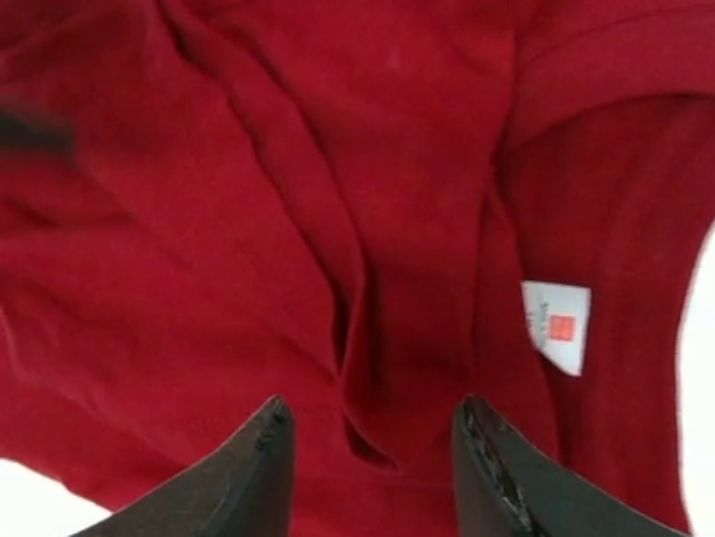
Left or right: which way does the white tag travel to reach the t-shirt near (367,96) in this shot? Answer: Left.
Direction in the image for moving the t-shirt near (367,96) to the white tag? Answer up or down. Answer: Down.
